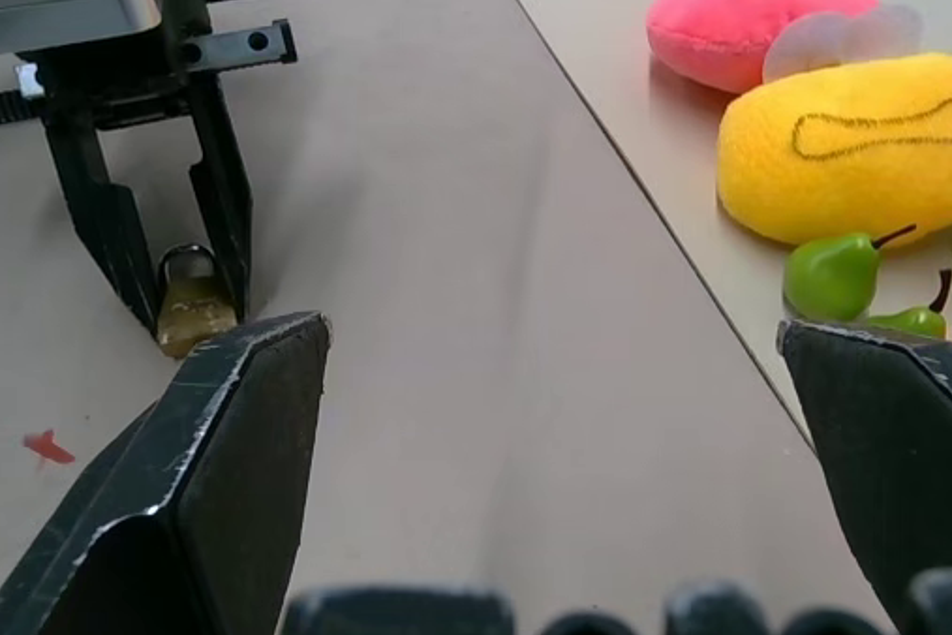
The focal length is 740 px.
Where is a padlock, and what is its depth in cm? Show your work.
Pixel: (194, 309)
Edge pixels: (158, 313), (222, 282)
Apparent size = √((222 - 158)² + (313 - 282)²) = 71 px
True size ≈ 2.0 cm
Depth = focal length × true size / apparent size = 740 × 2.0 / 71 = 20.8 cm
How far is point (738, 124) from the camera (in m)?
0.253
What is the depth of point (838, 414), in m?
0.088
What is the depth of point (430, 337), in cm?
23.3
